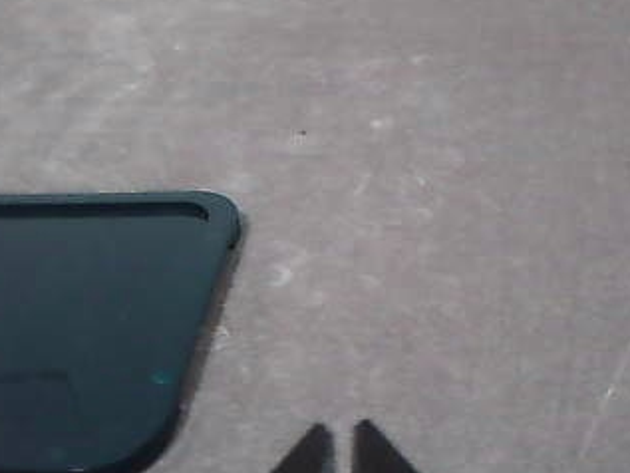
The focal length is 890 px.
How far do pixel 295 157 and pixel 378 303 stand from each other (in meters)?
0.125

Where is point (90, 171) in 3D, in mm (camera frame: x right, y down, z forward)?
(-110, -32, 442)

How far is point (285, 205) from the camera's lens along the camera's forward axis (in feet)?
1.316

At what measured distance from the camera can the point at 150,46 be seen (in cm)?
57.8

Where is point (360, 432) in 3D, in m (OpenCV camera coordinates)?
(0.006, 0.025, 0.116)

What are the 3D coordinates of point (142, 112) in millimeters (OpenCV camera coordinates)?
(-95, -69, 496)

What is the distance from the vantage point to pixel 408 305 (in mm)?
334

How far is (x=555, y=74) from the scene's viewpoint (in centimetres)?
49.7

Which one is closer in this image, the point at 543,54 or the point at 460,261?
the point at 460,261

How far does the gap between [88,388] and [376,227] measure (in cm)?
14.0

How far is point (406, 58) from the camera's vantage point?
0.532m

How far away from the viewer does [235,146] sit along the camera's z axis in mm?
454

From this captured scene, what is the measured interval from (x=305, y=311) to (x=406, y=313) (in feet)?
0.125

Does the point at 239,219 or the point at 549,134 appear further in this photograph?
the point at 549,134

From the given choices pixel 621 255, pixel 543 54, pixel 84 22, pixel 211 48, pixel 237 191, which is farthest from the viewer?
pixel 84 22

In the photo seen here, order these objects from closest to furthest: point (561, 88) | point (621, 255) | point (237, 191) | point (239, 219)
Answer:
point (621, 255)
point (239, 219)
point (237, 191)
point (561, 88)

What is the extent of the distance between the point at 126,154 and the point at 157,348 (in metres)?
0.165

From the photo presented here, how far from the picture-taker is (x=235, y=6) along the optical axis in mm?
629

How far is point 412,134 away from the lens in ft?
1.475

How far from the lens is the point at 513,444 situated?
0.895ft

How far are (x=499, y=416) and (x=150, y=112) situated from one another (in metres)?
0.289

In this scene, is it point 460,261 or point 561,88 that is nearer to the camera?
point 460,261

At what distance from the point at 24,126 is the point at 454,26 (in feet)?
0.881
